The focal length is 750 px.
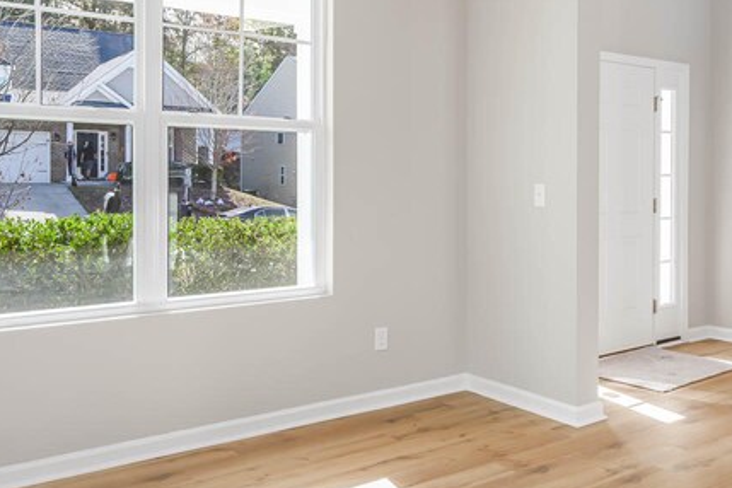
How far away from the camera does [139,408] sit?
350 cm

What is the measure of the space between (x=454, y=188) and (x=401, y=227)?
0.46m

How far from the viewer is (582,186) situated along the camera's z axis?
149 inches

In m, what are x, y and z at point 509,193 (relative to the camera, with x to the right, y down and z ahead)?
(0.82, -0.29, 4.21)

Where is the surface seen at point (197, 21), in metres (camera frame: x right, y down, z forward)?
(-0.80, -1.06, 3.61)

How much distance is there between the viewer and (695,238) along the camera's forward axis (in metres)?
5.68

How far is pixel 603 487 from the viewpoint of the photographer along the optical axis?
3061mm

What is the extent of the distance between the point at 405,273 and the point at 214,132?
1329 millimetres

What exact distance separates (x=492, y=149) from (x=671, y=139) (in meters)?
2.05

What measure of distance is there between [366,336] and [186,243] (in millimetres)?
1107

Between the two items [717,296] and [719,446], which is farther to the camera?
[717,296]

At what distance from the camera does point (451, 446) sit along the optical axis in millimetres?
3591

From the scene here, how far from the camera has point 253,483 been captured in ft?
10.6

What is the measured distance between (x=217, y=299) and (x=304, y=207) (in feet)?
2.17

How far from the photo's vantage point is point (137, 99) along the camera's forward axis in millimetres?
3483

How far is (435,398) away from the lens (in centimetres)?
436

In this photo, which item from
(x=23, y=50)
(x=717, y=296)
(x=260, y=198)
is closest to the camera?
(x=23, y=50)

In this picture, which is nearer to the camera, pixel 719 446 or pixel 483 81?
pixel 719 446

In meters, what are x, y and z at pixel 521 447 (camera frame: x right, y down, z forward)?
(0.74, 0.96, 3.54)

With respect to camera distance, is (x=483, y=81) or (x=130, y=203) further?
(x=483, y=81)

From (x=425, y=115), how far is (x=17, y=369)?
2.40 m

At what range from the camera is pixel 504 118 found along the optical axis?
13.8 ft

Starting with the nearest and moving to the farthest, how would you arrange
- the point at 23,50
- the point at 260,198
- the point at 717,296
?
the point at 23,50 → the point at 260,198 → the point at 717,296
